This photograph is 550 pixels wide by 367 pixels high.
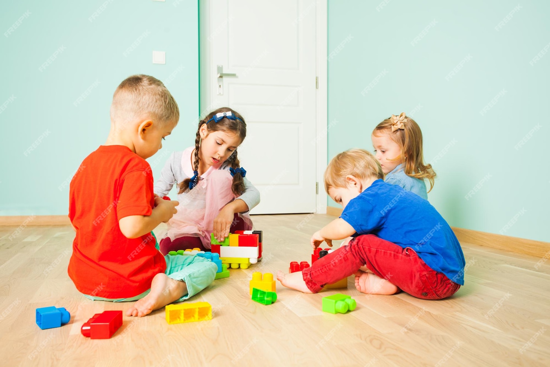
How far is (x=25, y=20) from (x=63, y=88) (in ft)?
1.82

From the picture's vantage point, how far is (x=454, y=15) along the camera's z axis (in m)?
2.42

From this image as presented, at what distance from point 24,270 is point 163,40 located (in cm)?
230

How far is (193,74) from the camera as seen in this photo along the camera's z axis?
11.5 feet

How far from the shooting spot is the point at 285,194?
386cm

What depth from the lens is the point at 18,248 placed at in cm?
220

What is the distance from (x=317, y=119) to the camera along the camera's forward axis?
3953 mm

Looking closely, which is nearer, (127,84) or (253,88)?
(127,84)

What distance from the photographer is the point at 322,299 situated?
4.25ft

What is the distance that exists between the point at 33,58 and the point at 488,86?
3.13 meters

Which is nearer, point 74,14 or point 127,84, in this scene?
point 127,84

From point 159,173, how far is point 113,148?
2338 mm

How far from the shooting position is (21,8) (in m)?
3.22

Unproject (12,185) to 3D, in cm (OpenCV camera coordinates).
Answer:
(-197, 2, 325)

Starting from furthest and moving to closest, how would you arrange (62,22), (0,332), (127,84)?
(62,22), (127,84), (0,332)

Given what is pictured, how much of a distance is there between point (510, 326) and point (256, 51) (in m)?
3.13

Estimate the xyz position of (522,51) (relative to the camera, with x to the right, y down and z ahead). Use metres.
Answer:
(1.17, -0.62, 2.04)

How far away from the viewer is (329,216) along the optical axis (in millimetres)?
3717

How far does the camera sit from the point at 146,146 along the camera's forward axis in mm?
1227

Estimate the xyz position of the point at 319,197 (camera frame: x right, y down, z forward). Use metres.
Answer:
(0.41, 0.12, 3.97)

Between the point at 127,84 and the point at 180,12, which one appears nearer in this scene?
the point at 127,84

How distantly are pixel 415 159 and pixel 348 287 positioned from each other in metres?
0.86

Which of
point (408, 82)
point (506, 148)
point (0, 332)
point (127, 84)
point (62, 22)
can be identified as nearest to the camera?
point (0, 332)
